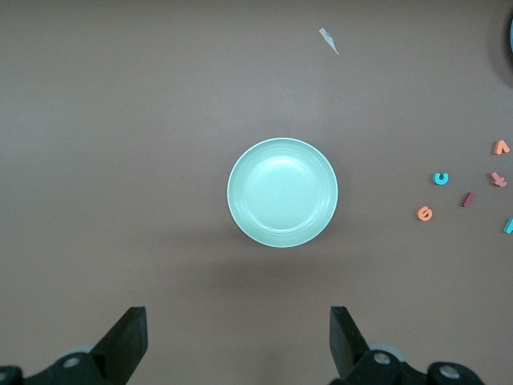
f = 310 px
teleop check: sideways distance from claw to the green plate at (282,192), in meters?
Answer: 0.053 right
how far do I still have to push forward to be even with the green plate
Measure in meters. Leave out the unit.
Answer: 0.411
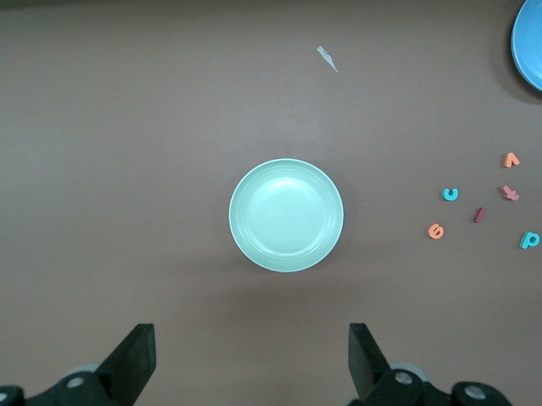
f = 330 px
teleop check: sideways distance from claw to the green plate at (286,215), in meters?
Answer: 0.033 right
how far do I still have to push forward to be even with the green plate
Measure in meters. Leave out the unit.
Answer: 0.420
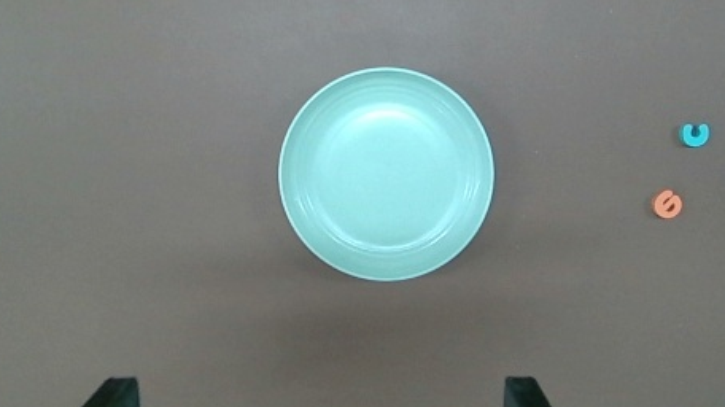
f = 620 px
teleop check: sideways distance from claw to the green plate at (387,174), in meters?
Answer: 0.033 right
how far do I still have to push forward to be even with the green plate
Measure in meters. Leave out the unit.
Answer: 0.420
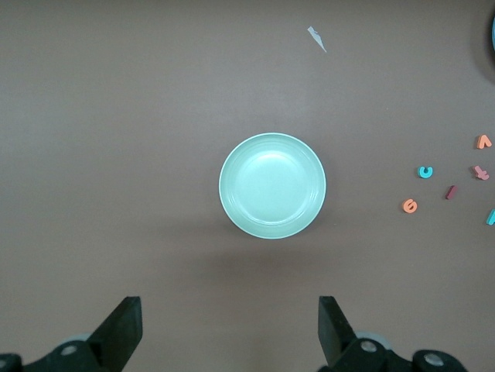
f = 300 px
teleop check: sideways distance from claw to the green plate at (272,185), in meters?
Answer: 0.053 right
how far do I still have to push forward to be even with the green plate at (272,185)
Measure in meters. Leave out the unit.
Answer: 0.410
